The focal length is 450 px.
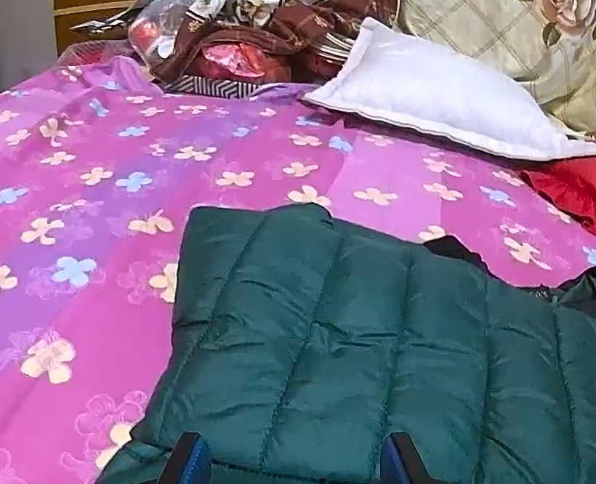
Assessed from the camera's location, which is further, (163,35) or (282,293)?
(163,35)

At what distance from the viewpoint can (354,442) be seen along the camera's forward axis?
0.17 metres

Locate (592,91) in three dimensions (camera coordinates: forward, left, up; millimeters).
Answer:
(800, -638, 369)

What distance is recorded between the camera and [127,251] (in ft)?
1.14

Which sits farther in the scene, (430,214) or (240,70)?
(240,70)

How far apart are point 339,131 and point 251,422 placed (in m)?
0.48

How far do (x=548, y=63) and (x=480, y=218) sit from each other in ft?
1.87

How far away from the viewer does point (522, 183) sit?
0.56 meters

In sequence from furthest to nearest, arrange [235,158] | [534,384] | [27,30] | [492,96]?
[27,30]
[492,96]
[235,158]
[534,384]

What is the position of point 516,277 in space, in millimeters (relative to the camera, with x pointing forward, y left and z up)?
(373, -199, -26)

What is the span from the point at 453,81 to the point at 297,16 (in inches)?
13.28

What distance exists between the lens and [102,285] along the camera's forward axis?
0.31 m

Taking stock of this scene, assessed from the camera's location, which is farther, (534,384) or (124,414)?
(124,414)

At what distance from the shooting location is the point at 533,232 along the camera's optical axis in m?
0.45

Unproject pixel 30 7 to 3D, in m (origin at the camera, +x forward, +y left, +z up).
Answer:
(1.174, 0.884, 0.850)

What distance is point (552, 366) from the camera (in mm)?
214

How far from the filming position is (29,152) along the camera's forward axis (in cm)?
49.4

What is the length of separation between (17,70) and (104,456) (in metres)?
1.66

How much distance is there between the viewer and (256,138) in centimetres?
56.1

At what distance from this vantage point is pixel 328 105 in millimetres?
612

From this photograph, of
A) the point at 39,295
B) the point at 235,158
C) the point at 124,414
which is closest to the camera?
the point at 124,414

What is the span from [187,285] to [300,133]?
15.35 inches

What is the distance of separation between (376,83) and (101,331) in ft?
1.73
